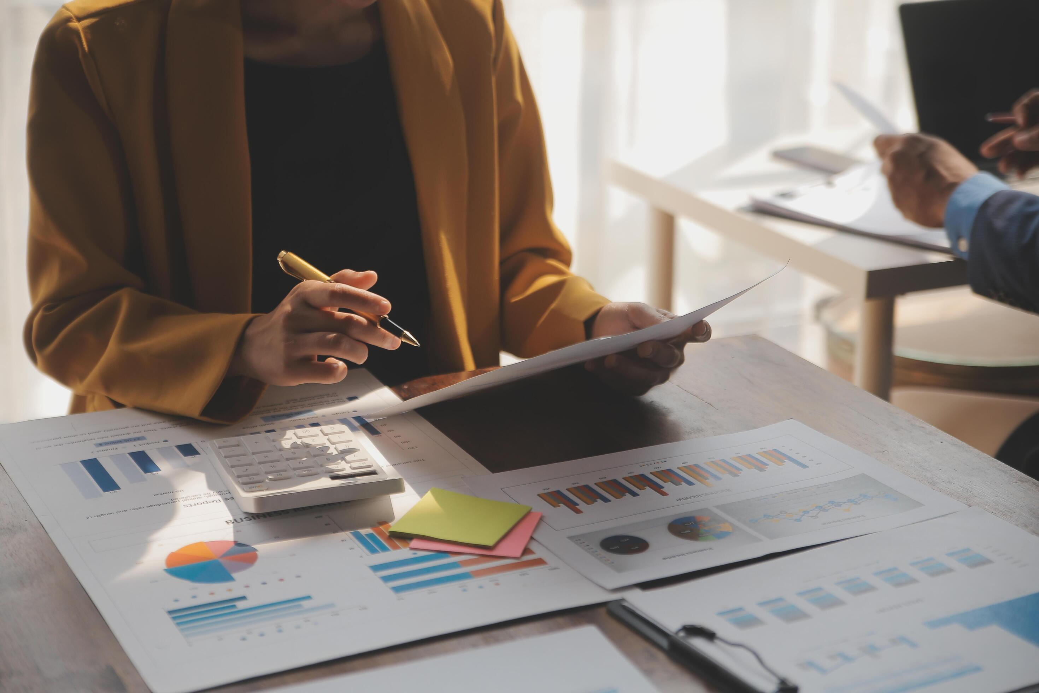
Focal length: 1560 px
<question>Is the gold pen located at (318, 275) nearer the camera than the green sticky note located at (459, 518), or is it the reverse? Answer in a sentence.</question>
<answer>Of the gold pen located at (318, 275) and the green sticky note located at (459, 518), nearest the camera position is the green sticky note.</answer>
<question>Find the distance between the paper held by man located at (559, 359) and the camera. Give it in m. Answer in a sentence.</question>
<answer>From where the picture was taken, the paper held by man located at (559, 359) is about 1.061 metres away.</answer>
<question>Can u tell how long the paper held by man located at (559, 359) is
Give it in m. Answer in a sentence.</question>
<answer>Measured end to end, the paper held by man located at (559, 359) is approximately 0.309 metres.</answer>
